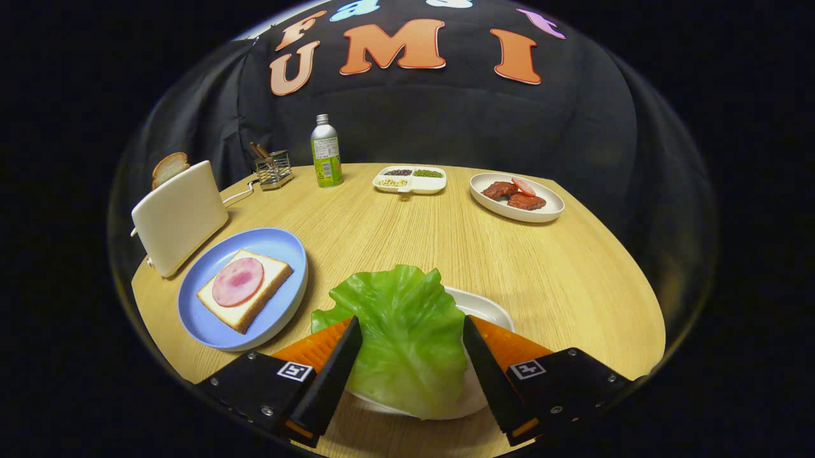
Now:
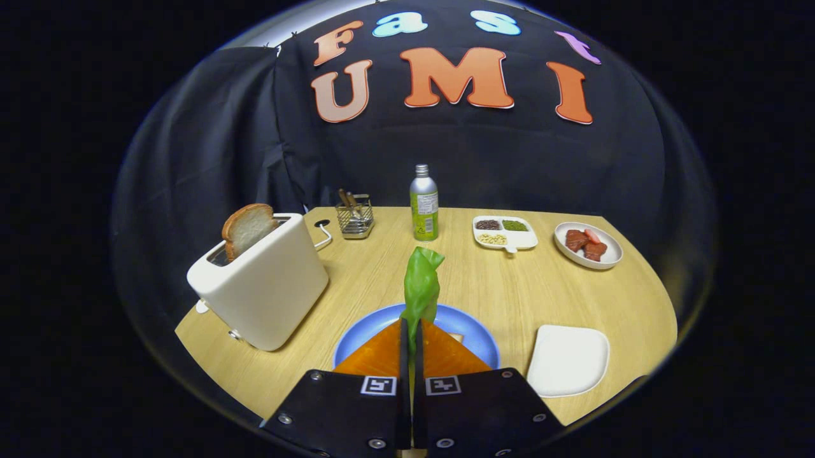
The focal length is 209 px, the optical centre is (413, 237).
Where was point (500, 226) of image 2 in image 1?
[410, 174]
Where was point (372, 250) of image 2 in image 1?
[276, 197]
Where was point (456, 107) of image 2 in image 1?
[388, 71]
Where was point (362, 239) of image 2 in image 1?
[275, 189]
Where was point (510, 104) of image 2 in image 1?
[442, 64]
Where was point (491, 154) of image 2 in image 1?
[419, 111]
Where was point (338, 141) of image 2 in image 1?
[284, 111]
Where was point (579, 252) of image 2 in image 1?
[500, 200]
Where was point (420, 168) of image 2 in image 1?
[320, 117]
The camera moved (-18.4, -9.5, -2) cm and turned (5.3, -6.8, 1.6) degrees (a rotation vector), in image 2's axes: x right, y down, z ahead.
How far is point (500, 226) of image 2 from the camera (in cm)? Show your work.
Same point in image 1: (410, 174)
Lens distortion: too large to triangulate
Depth by eye ≈ 52.3 cm
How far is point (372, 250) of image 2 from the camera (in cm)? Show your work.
Same point in image 1: (276, 197)
Lens distortion: too large to triangulate
Depth by eye ≈ 48.3 cm
